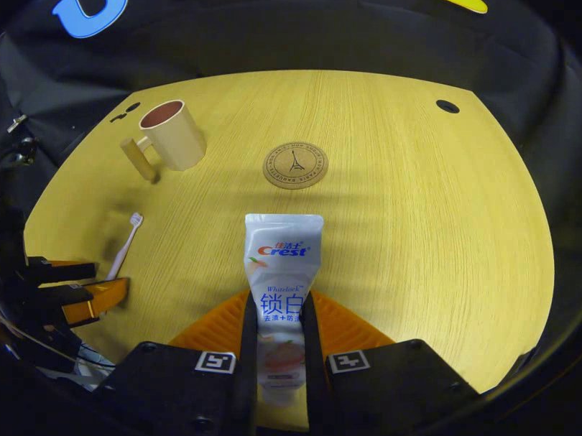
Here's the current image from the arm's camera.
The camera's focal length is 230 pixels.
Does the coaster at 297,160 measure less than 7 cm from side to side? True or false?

False

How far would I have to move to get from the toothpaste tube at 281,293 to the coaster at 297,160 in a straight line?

I'd say 25.9 cm.

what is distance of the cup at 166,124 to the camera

That's 29.0 cm.

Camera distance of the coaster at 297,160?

Roughly 34.7 cm.

